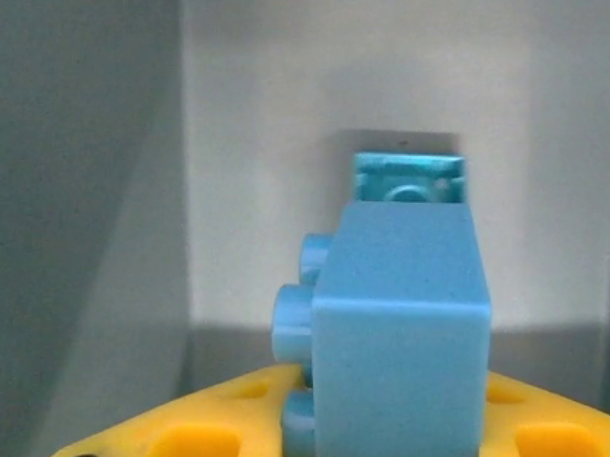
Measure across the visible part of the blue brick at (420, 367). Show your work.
Physical size ~ 1.9 cm
Endpoints: (312, 367), (487, 367)
Apparent size = 487 - 312 = 175 px
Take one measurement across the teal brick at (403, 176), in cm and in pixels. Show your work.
Physical size ~ 3.2 cm
Endpoints: (353, 175), (466, 179)
Apparent size = sqrt((466 - 353)**2 + (179 - 175)**2) = 113 px
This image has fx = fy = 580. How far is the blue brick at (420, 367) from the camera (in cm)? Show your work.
Depth = focal length * physical size / apparent size = 580 * 1.9 / 175 = 6.3 cm
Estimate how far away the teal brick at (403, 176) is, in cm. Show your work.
Depth = focal length * physical size / apparent size = 580 * 3.2 / 113 = 16.4 cm
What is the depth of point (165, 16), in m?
0.152
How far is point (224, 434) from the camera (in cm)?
7.0
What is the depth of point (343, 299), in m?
0.061
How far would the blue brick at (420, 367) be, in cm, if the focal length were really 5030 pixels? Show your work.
Depth = focal length * physical size / apparent size = 5030 * 1.9 / 175 = 54.6 cm
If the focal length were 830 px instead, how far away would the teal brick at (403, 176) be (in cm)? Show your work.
Depth = focal length * physical size / apparent size = 830 * 3.2 / 113 = 23.5 cm
